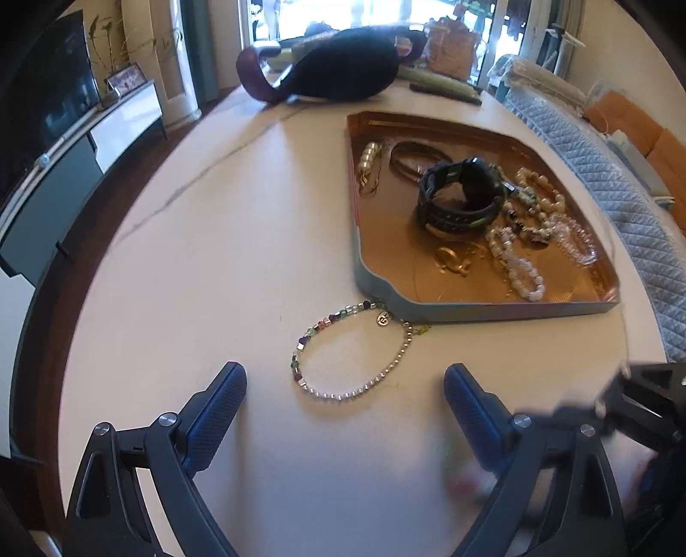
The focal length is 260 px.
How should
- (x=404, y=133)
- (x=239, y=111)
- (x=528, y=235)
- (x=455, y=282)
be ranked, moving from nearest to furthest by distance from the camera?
(x=455, y=282) → (x=528, y=235) → (x=404, y=133) → (x=239, y=111)

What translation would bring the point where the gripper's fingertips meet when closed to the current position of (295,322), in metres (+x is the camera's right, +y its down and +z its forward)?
(-0.025, -0.018, 0.004)

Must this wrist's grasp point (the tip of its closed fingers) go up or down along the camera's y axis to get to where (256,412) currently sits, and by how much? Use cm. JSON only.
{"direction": "down", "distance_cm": 2.2}

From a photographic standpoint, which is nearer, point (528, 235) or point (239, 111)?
point (528, 235)

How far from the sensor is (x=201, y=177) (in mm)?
202

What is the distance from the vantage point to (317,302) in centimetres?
14.1

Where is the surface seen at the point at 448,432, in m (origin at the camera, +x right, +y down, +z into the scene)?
(0.050, 0.068, 0.106)

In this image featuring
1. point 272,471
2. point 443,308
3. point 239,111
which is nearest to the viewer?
point 272,471

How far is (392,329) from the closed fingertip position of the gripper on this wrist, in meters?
0.029

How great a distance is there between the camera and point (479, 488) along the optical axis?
0.090m

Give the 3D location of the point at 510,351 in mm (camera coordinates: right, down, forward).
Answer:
(97, 36, 129)

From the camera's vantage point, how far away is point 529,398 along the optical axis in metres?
0.114

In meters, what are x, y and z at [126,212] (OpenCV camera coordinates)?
(-0.895, -0.321, 0.771)

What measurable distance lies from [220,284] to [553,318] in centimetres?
22.0

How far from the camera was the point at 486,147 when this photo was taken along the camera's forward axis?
0.856ft

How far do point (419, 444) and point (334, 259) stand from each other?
11.2 cm

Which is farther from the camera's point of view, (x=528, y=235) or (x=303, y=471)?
(x=528, y=235)

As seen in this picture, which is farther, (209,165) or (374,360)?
(209,165)

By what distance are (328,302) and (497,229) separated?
5.59 inches

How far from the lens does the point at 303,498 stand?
8.9 cm

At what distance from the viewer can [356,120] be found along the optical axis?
24.7 centimetres

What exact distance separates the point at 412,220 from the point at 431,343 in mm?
90

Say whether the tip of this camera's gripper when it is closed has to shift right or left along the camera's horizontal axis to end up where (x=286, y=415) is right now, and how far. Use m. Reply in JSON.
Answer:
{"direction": "left", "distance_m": 0.026}

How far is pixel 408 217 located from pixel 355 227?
0.046m

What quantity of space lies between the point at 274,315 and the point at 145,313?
88mm

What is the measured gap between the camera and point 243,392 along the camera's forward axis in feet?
0.358

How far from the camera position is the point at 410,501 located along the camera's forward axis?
0.089 m
